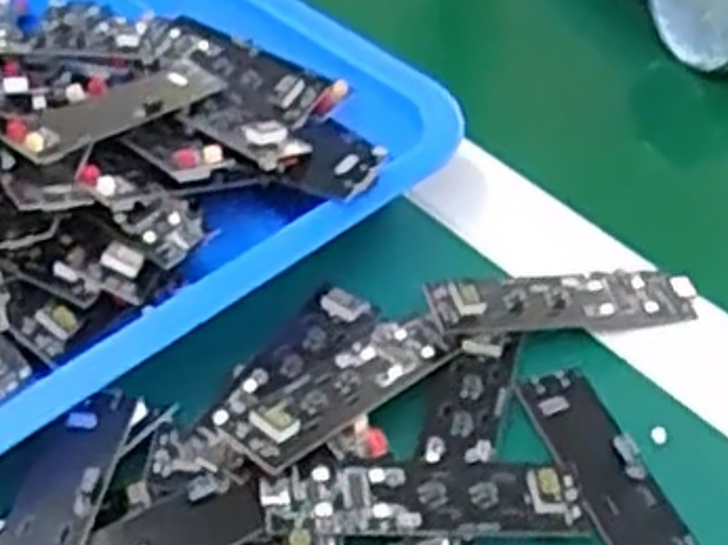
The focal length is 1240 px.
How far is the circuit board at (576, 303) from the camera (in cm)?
41.3
